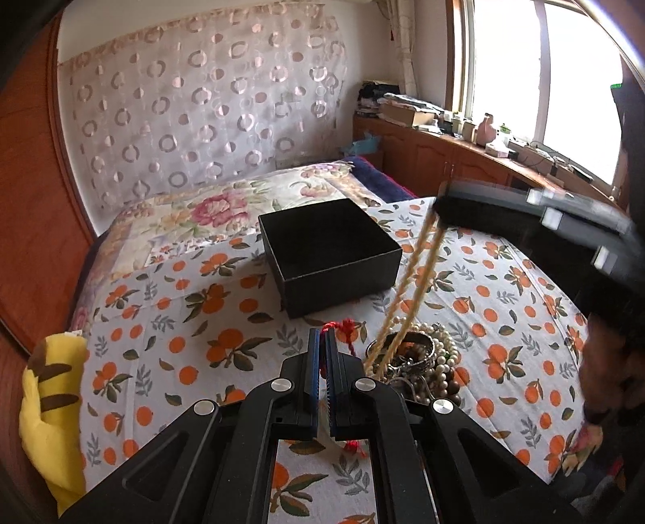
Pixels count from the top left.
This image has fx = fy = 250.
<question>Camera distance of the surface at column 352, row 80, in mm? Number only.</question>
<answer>1666</answer>
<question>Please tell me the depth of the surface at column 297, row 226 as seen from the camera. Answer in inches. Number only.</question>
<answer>12.6</answer>
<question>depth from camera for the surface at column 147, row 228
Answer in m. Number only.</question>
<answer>0.879</answer>
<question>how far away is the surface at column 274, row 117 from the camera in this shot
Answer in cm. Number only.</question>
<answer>168.4</answer>
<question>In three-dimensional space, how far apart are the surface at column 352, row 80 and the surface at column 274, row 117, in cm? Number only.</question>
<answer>77.5</answer>
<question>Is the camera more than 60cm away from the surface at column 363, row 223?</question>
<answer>No.</answer>
